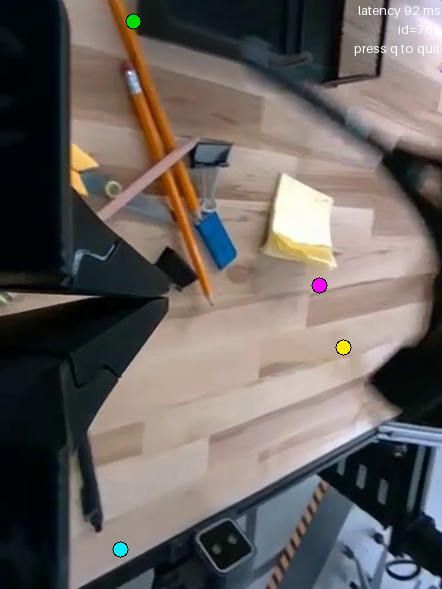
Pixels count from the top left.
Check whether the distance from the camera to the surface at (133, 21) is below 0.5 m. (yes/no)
yes

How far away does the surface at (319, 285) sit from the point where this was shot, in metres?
0.427

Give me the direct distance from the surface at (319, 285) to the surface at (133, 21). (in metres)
0.297

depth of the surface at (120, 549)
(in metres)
0.341

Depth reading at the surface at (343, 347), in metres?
0.483

